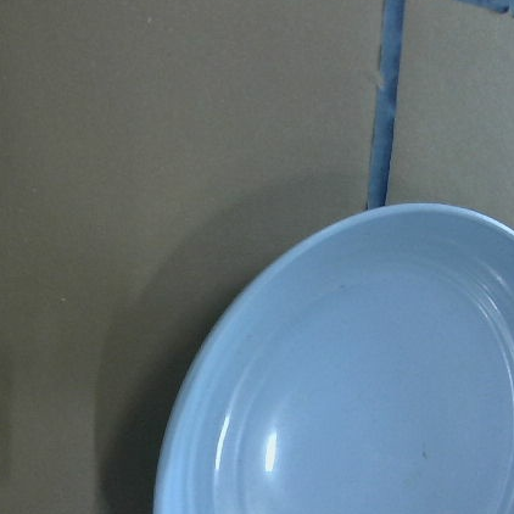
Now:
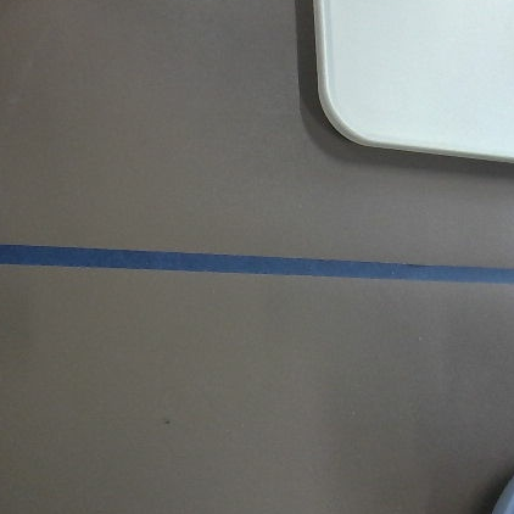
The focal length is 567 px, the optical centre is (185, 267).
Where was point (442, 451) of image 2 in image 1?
[162, 217]
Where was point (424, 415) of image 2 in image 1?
[135, 153]
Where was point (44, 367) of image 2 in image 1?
out of view
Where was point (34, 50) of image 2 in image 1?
out of view
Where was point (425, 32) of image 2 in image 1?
out of view
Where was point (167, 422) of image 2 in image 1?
out of view
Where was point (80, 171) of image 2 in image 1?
out of view
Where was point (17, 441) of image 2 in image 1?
out of view
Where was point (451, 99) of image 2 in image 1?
out of view
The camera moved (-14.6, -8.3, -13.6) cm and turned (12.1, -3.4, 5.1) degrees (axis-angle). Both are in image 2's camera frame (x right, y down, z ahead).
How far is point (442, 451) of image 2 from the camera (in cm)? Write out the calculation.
Same point in image 1: (162, 217)
Lens distortion: small
Corrected for the turn = (162, 217) rotated by (-12.1, 3.4, -5.1) degrees = (197, 338)
Parallax in x = 197 - 442 = -245 px
Pixels from centre = 197 - 185 = 12 px
Depth = (focal length × move right - pixels from centre × move ahead) / parallax = (567 × (-14.6) - 12 × (-13.6)) / (-245) = (-8278.2 - (-163.2)) / (-245) = -8115 / (-245) = 33.1 cm
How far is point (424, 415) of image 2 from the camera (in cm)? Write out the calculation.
Same point in image 1: (135, 153)
Lens distortion: small
Corrected for the turn = (135, 153) rotated by (-12.1, 3.4, -5.1) degrees = (165, 278)
Parallax in x = 165 - 424 = -259 px
Pixels from centre = 165 - 185 = -20 px
Depth = (focal length × move right - pixels from centre × move ahead) / parallax = (567 × (-14.6) - (-20) × (-13.6)) / (-259) = (-8278.2 - 272) / (-259) = -8550.2 / (-259) = 33.0 cm
